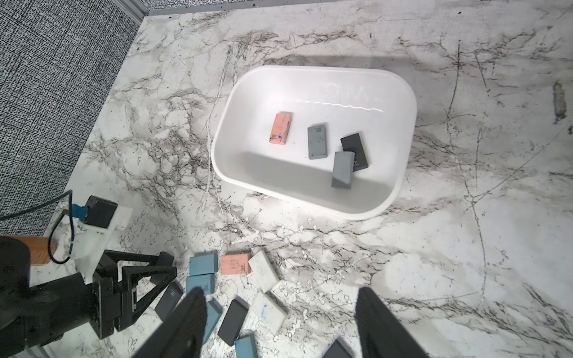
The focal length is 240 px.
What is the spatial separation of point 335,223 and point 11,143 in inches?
27.53

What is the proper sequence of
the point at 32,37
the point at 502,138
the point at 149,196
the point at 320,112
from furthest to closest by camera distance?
the point at 32,37
the point at 149,196
the point at 320,112
the point at 502,138

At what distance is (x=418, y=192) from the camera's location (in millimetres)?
292

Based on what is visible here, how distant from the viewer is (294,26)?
431 millimetres

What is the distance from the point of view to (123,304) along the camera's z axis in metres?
0.295

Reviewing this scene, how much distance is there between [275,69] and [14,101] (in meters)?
0.584

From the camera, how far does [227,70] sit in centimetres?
46.7

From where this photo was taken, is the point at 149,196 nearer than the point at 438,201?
No

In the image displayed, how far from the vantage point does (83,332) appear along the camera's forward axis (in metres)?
0.429

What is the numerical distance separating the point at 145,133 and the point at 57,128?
0.255m

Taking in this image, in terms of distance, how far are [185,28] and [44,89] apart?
341mm

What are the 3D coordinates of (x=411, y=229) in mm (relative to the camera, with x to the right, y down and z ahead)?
(144, 54, 286)

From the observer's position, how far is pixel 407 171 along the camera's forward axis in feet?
0.990

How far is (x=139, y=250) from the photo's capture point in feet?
1.420

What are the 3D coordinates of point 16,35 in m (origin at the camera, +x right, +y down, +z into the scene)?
(-0.554, -0.275, 0.469)

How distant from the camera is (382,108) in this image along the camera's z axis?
32.2 centimetres

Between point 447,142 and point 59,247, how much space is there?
73.8 centimetres

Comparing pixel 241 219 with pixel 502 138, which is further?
pixel 241 219

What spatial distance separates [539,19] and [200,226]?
0.521 meters

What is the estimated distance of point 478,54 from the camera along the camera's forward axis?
30.4 centimetres

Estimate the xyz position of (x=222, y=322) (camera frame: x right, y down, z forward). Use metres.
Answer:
(-0.086, 0.178, 0.334)

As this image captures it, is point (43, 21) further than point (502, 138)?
Yes

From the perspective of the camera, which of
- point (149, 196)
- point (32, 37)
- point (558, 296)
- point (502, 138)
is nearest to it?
point (558, 296)
